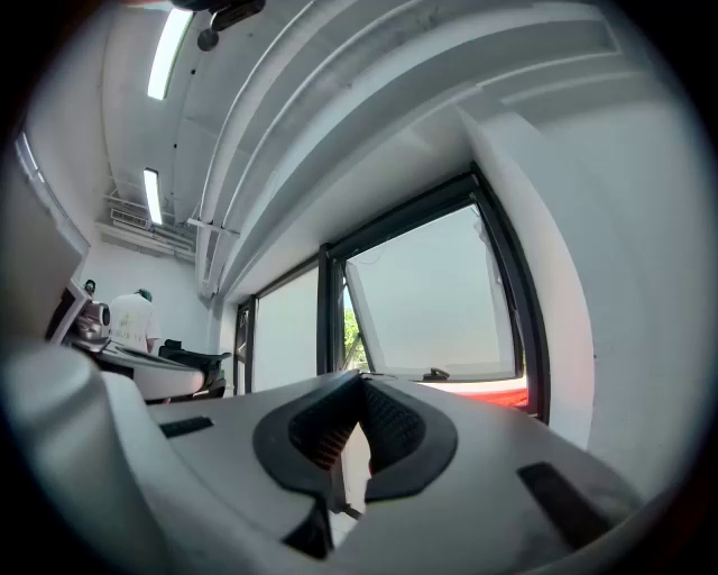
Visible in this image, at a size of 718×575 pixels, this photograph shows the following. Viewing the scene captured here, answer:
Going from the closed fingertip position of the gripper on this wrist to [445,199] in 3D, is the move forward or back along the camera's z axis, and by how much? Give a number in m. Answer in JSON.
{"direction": "forward", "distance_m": 0.496}

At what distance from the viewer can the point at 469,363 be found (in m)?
0.671

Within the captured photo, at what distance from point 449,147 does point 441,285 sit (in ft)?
1.904

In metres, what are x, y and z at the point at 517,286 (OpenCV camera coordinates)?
(0.470, 0.013, 0.398)

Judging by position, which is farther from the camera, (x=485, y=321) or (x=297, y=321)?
(x=297, y=321)

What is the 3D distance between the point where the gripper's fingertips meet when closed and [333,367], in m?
0.827

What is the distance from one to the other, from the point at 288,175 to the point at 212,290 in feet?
9.590

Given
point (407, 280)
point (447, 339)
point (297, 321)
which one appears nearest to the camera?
point (447, 339)

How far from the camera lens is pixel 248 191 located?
82.6 centimetres

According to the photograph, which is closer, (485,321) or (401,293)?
(485,321)

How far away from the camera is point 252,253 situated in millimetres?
1341

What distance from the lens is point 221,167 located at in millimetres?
677

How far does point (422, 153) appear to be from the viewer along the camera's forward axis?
20.32 inches

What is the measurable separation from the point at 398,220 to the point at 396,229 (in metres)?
0.042

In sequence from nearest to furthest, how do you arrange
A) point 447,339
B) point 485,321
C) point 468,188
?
point 468,188
point 485,321
point 447,339

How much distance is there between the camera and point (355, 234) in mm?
910

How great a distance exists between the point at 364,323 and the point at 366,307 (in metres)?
0.109

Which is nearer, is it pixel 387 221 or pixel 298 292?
pixel 387 221

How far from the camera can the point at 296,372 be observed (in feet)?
4.054

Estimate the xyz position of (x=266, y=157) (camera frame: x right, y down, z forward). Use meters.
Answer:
(-0.456, -0.610, 0.657)

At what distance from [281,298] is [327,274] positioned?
853 millimetres

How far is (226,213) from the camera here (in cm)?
100.3

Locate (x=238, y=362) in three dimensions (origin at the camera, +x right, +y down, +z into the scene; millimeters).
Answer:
(-2013, 1317, 2309)

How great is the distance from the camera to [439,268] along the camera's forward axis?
0.757 metres

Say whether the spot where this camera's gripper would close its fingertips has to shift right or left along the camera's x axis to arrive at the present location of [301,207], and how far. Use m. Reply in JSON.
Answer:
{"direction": "left", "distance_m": 0.299}

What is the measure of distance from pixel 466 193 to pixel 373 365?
1036mm

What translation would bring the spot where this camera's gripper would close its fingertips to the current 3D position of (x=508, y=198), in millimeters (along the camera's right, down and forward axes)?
(421, -288, 247)
